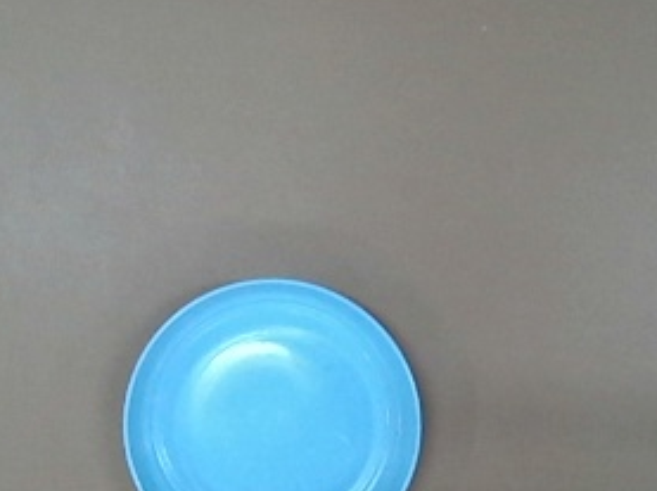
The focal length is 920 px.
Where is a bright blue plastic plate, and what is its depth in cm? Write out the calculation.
Pixel: (271, 397)
Edge pixels: (124, 426), (421, 426)
Span in the image = 421 - 124 = 297 px
Physical span ≈ 19.9 cm
Depth = focal length × physical span / span in the image = 920 × 19.9 / 297 = 61.6 cm
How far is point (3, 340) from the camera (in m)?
0.634
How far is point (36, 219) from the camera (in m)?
0.628
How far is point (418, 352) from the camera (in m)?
0.640
